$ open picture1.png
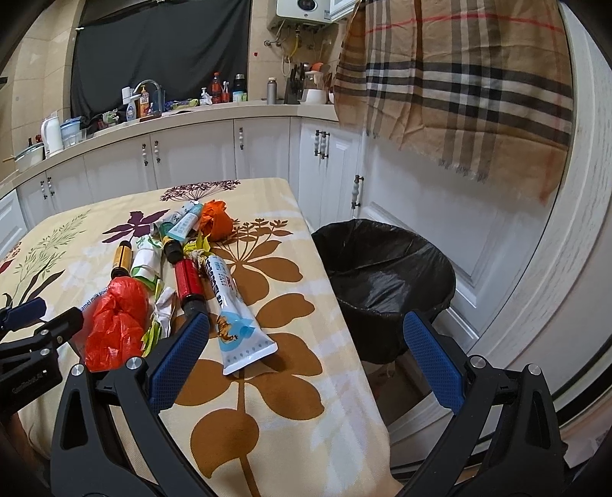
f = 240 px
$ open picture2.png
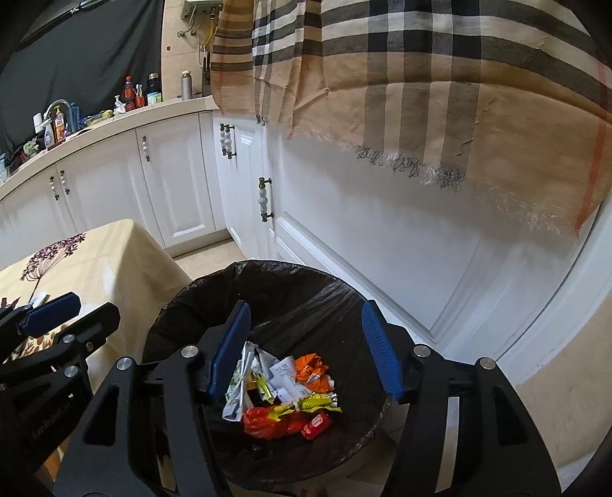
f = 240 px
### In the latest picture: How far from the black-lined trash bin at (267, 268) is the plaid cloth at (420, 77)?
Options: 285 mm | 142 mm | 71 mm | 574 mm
285 mm

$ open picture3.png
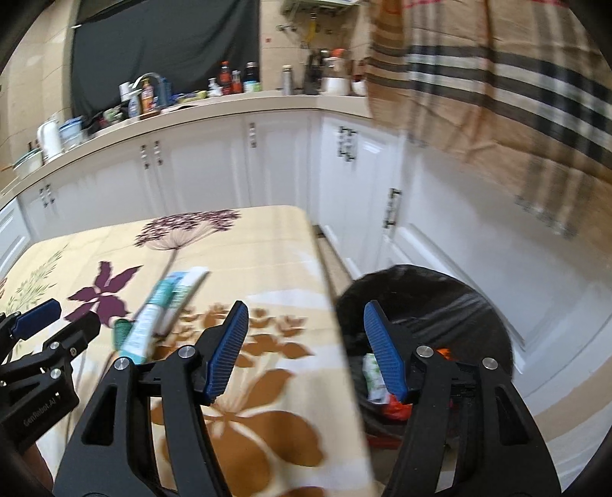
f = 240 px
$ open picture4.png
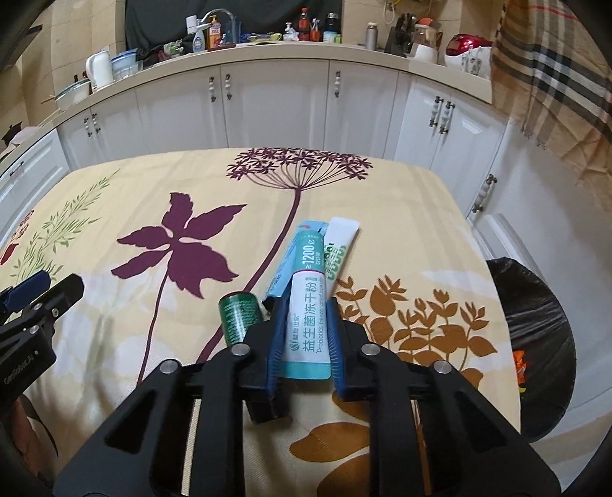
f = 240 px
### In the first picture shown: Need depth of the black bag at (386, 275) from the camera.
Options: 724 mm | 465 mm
465 mm

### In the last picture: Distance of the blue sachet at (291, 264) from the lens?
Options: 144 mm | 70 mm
144 mm

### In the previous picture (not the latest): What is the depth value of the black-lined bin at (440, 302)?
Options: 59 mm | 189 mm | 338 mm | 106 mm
338 mm

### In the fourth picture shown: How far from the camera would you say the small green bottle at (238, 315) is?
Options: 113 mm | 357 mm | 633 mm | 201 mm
113 mm

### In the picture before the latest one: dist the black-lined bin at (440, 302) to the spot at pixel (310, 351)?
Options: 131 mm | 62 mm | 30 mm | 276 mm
276 mm

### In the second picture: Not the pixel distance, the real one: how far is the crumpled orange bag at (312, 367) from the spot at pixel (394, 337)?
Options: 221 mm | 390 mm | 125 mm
221 mm

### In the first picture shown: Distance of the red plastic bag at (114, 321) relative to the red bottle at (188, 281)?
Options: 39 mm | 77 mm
77 mm

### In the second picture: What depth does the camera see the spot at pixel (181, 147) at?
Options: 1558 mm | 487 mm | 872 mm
872 mm

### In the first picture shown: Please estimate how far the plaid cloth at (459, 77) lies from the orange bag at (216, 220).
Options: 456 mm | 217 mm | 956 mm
456 mm

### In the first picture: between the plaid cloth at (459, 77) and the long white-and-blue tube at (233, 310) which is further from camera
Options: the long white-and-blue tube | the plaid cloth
the plaid cloth

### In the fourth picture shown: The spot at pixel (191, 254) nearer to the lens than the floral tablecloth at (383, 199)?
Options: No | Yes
Yes

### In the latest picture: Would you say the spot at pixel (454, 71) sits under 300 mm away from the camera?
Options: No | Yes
No

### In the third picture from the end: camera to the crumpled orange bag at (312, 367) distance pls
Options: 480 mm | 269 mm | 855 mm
269 mm

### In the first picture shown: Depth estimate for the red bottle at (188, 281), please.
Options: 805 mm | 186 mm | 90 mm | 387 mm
186 mm

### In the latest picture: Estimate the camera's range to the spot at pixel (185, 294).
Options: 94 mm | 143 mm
143 mm

